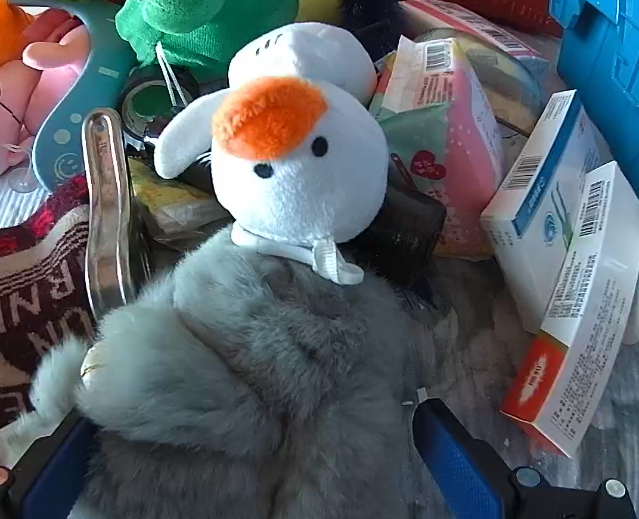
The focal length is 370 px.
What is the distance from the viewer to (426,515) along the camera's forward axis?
0.120 m

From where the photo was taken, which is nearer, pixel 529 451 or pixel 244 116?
pixel 244 116

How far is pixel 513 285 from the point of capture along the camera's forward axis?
5.80 inches

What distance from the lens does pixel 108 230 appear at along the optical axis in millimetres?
136

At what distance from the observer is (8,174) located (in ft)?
0.725

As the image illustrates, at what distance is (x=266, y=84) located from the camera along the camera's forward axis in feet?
0.251

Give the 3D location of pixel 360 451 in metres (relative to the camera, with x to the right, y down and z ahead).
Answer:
(0.013, 0.053, 0.092)

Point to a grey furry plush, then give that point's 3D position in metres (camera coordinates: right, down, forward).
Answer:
[254, 416], at (-0.016, 0.039, 0.086)

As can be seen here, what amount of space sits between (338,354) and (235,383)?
1.10 inches

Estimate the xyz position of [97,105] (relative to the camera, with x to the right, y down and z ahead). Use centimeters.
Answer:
(-13.4, -10.2, 18.6)

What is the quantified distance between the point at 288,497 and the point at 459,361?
0.102 metres

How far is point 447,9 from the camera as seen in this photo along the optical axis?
0.831 ft

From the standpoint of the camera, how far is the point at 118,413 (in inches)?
3.05

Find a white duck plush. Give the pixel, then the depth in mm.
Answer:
[301,159], 84 mm

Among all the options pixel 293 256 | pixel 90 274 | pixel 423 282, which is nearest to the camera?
pixel 293 256

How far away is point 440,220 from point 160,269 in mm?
119

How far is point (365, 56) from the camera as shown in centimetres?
14.1

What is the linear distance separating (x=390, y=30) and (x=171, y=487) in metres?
0.282

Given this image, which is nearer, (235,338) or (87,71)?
(235,338)
